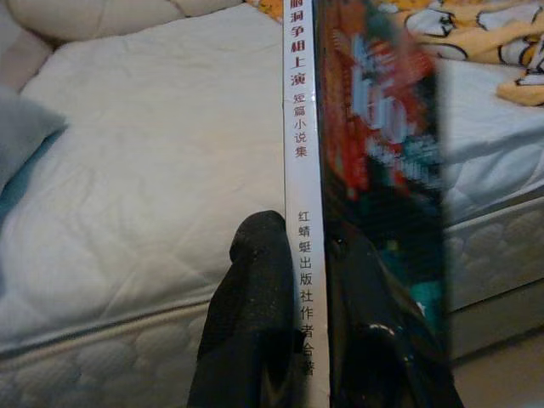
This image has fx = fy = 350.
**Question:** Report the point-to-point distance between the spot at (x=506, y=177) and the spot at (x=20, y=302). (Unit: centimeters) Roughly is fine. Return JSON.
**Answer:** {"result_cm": 63}

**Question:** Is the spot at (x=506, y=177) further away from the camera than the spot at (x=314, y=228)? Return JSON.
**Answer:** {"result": true}

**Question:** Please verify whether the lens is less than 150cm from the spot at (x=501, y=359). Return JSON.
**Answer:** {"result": true}

